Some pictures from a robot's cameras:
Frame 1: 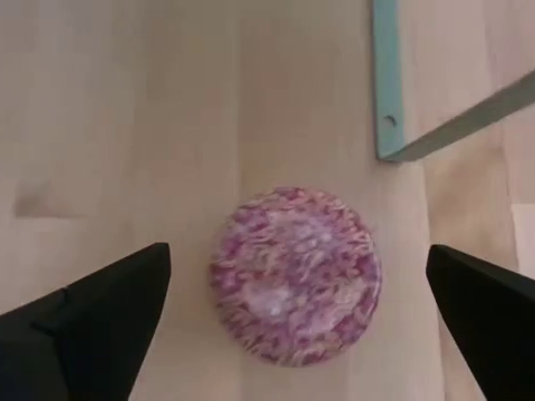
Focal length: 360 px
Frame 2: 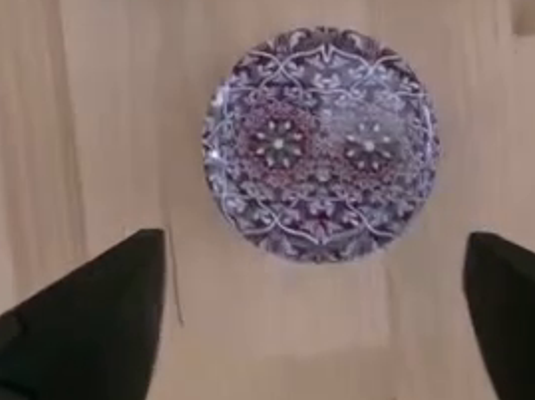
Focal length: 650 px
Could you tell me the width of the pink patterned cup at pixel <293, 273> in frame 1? 59 mm
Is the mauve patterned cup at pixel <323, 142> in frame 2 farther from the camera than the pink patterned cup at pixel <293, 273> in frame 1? yes
